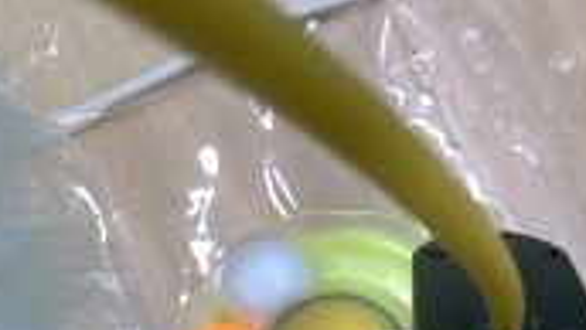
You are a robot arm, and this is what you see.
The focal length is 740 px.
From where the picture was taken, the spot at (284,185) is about thirty-eight centimetres away.
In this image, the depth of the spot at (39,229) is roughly thirty-seven centimetres.
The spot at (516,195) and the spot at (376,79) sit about ten centimetres from each other.
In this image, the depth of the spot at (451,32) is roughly forty-one centimetres.
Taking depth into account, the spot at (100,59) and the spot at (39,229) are nine centimetres apart.
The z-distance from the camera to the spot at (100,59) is thirty-nine centimetres.
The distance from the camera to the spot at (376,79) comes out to forty centimetres.
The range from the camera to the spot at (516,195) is thirty-eight centimetres.
